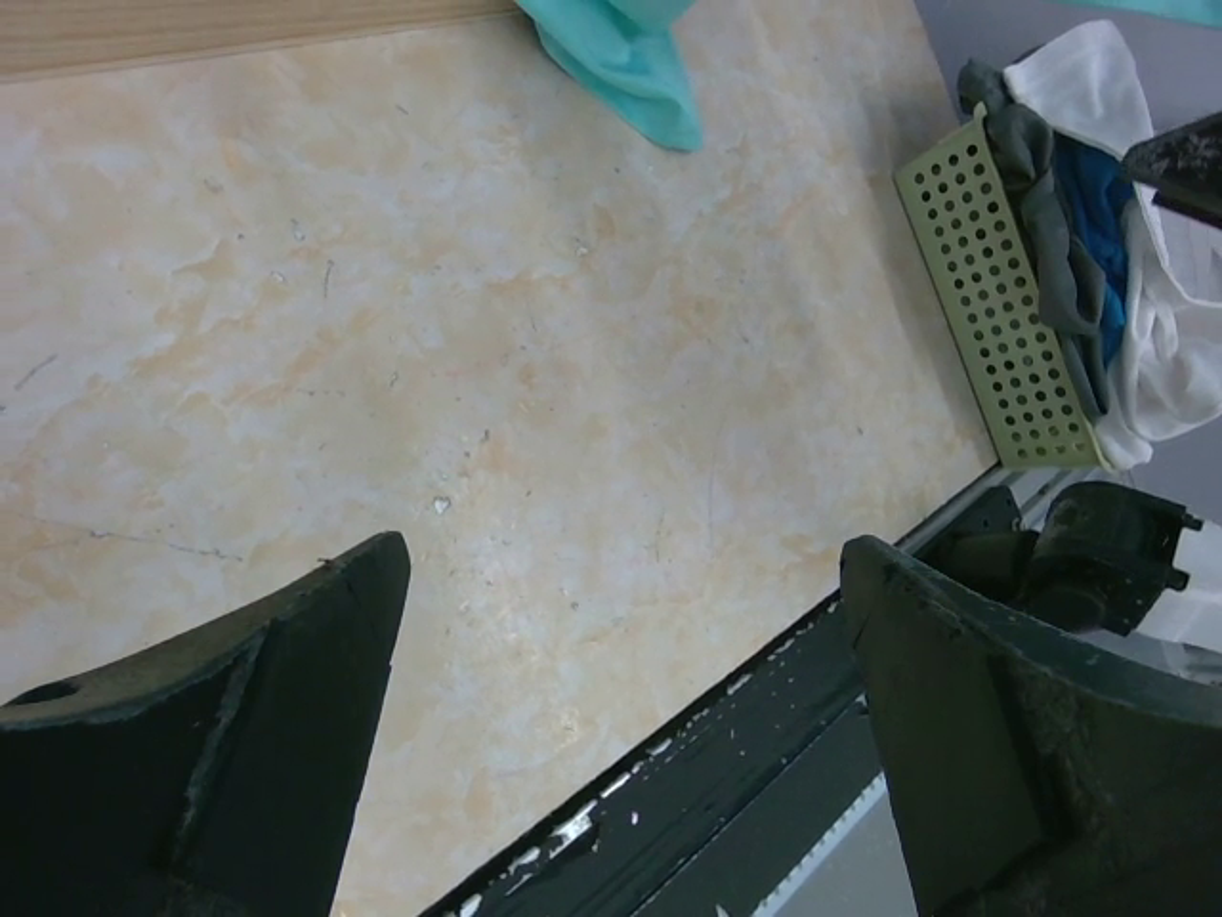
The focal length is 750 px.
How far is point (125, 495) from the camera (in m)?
0.30
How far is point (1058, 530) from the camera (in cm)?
46.8
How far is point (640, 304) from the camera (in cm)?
45.1
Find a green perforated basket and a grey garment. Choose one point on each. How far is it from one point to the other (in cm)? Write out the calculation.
Green perforated basket: pixel (951, 195), depth ≈ 57.1 cm
Grey garment: pixel (1072, 277), depth ≈ 50.2 cm
Gap in the image plane ≈ 9.5 cm
Depth gap = 57.1 - 50.2 = 6.9 cm
Total distance = sqrt(gap in the image plane^2 + depth gap^2) = sqrt(9.5^2 + 6.9^2) = 11.7 cm
